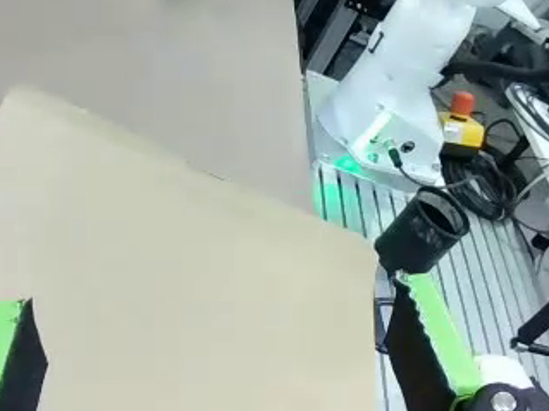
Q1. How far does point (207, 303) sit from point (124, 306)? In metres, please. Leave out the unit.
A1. 0.047

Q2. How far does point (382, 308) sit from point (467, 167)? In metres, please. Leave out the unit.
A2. 0.352

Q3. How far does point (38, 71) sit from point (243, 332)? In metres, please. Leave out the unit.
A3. 0.372

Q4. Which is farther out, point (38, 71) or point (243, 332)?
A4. point (38, 71)

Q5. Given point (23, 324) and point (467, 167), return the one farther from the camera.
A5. point (467, 167)

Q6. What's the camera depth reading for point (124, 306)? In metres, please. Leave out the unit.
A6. 0.314

